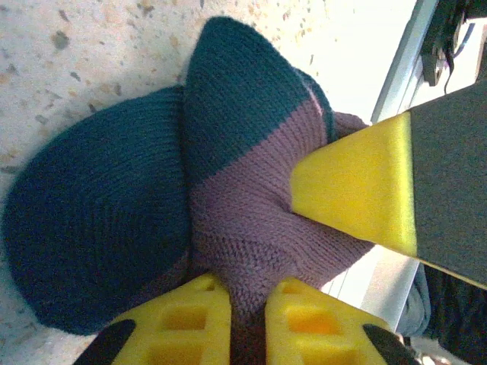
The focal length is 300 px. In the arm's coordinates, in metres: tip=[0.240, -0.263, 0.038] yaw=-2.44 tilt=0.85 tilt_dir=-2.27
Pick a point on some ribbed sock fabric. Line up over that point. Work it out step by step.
Ribbed sock fabric: at (97, 214)
Where the gripper would land: (187, 253)
Error right in the image ≈ -0.032 m
Error up in the image ≈ 0.031 m
Image right, in the arm's axes = (cos(yaw), sin(yaw)) = (cos(-2.44), sin(-2.44)) = (-0.764, -0.645)
Image up, in the arm's axes = (-sin(yaw), cos(yaw)) = (0.645, -0.764)
Move = error right * image right + error up * image up = -0.032 * (-0.764, -0.645) + 0.031 * (0.645, -0.764) = (0.044, -0.003) m
Goal = tip + move = (0.240, -0.263) + (0.044, -0.003) = (0.284, -0.266) m
Length of the move = sqrt(0.044^2 + (-0.003)^2) = 0.044 m
Lined up before the move (within 0.02 m)? 0.044 >= 0.02, so no
